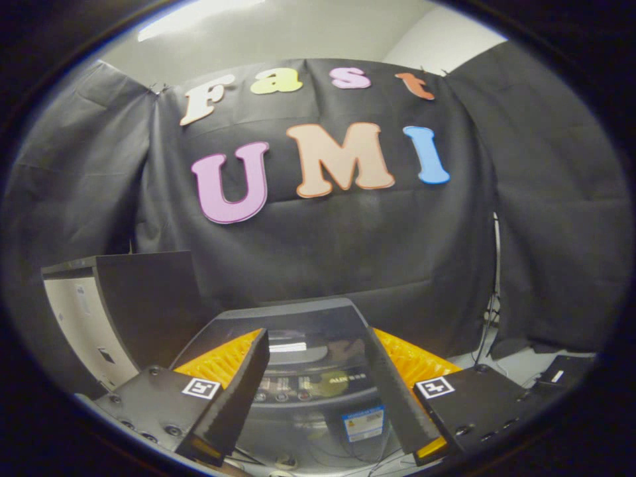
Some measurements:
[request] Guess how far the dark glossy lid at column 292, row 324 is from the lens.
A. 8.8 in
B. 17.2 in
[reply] B.
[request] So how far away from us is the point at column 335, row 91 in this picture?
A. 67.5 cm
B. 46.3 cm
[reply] A.
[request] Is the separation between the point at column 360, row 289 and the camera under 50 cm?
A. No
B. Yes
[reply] A.
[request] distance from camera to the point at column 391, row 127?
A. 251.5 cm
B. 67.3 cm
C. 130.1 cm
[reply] B.
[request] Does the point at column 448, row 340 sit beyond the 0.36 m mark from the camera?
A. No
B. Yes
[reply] B.
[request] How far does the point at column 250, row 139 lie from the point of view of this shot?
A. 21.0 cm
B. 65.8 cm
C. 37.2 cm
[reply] B.
